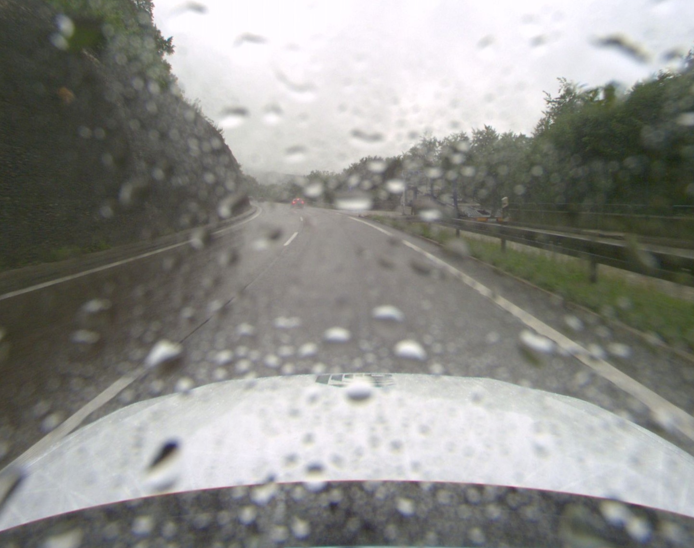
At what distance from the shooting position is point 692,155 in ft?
68.6

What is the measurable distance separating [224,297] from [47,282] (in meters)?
4.48

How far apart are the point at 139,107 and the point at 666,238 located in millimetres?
22033

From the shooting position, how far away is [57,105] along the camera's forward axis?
13.7 meters

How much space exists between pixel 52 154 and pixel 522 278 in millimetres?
12705

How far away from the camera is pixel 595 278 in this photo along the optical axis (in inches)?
276

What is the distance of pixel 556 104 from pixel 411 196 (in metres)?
17.4

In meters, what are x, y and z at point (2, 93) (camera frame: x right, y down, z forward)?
(-8.73, -4.53, 11.28)

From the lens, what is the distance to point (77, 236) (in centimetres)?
1321

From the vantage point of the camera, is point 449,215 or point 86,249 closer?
point 86,249

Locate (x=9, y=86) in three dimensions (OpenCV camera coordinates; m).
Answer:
(-8.92, -4.89, 11.74)

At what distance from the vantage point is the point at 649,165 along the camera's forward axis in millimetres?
24018

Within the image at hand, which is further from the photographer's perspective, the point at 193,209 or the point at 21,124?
the point at 193,209

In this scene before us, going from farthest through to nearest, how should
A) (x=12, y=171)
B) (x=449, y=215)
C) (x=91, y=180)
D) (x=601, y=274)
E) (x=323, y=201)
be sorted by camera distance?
(x=323, y=201)
(x=449, y=215)
(x=91, y=180)
(x=12, y=171)
(x=601, y=274)

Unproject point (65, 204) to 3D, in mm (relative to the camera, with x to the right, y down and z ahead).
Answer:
(-7871, -1988, 12978)

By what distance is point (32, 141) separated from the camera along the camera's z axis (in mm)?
12036

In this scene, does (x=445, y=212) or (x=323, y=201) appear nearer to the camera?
(x=445, y=212)

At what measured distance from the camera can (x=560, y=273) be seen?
7.78 m

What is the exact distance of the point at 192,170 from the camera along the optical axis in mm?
27042

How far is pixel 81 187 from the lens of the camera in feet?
45.3

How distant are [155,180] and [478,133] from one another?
178 feet

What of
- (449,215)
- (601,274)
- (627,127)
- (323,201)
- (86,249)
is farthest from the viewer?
(323,201)

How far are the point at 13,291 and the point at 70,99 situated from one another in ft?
26.6
